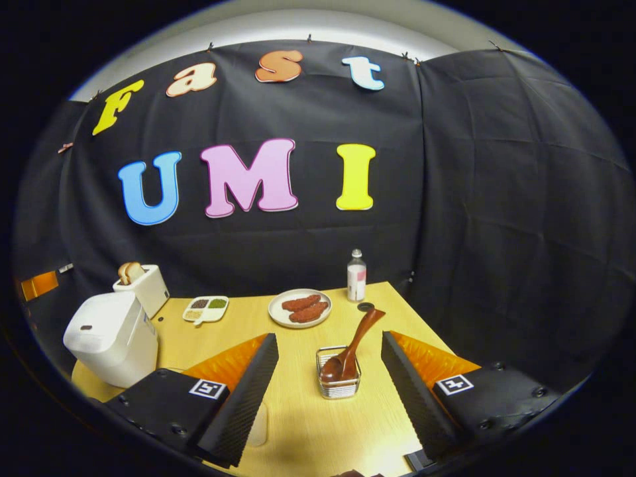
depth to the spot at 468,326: 69.5 cm.
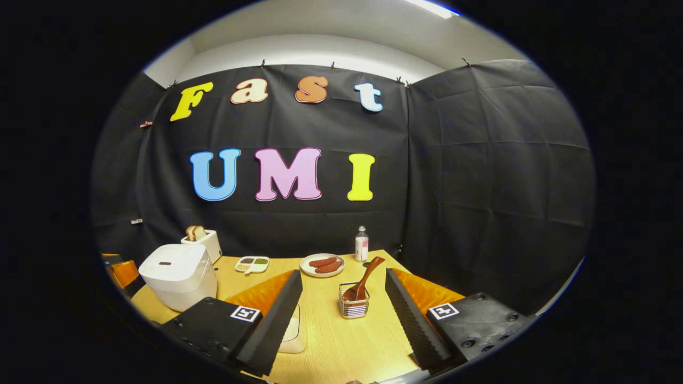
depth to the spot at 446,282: 76.5 cm.
